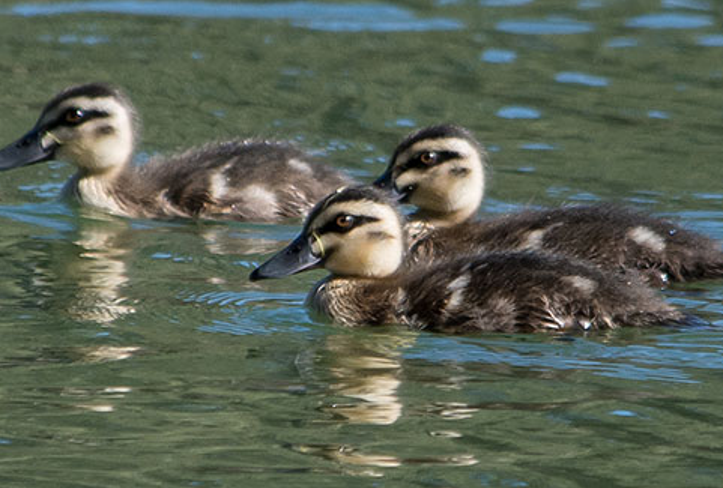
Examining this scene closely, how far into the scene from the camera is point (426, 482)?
11079mm

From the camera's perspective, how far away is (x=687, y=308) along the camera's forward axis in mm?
14942

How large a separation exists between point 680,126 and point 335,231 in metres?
6.16

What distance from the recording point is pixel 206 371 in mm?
13218

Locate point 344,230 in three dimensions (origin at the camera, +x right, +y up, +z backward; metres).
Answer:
(-0.06, 0.05, -14.95)

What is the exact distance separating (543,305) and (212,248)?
132 inches

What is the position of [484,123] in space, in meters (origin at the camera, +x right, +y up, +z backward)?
(0.64, 0.62, -21.04)

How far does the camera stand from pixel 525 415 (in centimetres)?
1219

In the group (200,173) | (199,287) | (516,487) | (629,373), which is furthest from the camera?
(200,173)

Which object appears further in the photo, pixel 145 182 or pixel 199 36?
pixel 199 36

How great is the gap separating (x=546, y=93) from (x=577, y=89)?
0.86 feet

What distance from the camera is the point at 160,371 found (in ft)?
43.3

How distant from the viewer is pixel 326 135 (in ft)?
68.7

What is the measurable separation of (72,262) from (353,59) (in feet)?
23.0

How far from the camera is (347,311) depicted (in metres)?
14.7

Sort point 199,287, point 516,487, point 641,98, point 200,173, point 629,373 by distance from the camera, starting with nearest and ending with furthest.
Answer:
1. point 516,487
2. point 629,373
3. point 199,287
4. point 200,173
5. point 641,98

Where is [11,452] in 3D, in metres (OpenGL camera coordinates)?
(-0.99, -0.59, -11.50)

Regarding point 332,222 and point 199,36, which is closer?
point 332,222

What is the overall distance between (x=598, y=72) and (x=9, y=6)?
4661mm

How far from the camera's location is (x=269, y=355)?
542 inches

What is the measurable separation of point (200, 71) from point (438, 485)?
486 inches

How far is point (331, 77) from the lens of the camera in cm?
2305

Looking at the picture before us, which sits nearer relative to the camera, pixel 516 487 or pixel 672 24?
pixel 516 487
